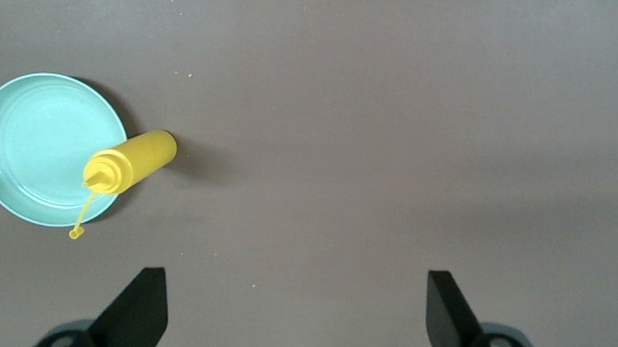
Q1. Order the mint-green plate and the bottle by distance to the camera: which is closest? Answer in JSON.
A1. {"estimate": "bottle"}

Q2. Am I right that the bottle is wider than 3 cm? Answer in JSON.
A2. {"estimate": true}

